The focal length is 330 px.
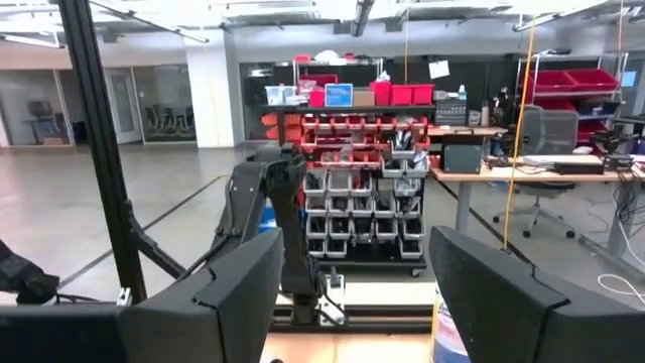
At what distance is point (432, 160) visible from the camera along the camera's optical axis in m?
2.38

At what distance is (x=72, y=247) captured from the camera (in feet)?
9.41

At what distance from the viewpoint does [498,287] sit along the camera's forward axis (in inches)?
2.77

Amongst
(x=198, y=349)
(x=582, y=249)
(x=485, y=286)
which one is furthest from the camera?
(x=582, y=249)

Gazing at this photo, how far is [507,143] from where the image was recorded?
2.90m

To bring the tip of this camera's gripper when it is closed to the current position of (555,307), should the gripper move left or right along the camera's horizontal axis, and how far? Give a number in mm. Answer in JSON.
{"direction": "right", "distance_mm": 31}

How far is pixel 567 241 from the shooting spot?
3.09 meters

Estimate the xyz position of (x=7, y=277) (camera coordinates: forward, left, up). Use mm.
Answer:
(667, 652, -195)

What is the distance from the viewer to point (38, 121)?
541.8cm

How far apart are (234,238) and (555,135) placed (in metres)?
3.92

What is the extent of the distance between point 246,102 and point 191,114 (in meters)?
1.06

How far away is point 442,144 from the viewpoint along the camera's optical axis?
225.8 centimetres

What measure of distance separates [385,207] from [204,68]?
4.58m

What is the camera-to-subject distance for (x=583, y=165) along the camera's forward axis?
2307mm

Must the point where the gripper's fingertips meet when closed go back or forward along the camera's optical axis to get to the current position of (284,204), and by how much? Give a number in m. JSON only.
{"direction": "forward", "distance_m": 0.411}

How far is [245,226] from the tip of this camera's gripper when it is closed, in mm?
307

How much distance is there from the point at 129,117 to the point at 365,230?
207.64 inches

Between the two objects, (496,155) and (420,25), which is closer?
(496,155)

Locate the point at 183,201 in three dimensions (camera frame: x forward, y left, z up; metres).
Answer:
(3.964, 1.706, -0.218)

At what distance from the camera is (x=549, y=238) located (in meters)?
3.15

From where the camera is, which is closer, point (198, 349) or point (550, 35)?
point (198, 349)

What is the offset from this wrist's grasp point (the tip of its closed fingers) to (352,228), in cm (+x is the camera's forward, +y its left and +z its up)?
(235.8, -20.5, -32.2)

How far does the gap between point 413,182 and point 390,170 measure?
0.20 meters

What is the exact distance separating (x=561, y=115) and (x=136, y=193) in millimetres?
5015

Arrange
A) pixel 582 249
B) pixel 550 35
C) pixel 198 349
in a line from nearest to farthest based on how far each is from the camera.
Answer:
pixel 198 349
pixel 582 249
pixel 550 35

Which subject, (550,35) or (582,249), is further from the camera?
(550,35)

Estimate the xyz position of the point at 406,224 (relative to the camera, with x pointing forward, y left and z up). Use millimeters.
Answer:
(2478, -631, -312)
